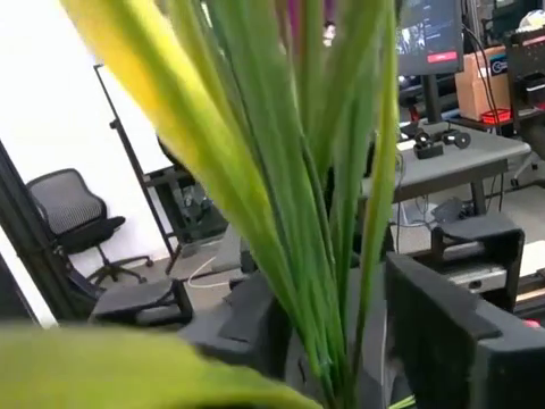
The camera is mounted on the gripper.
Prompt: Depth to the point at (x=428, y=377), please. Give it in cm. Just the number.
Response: 7.4

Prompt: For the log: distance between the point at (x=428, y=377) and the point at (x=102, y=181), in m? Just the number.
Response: 3.507

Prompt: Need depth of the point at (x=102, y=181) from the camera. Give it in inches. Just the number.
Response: 128.3

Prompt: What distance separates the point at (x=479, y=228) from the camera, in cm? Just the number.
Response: 14.9

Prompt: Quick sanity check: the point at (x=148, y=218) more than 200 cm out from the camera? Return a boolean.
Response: true

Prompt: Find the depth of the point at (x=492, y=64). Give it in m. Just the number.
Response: 1.816

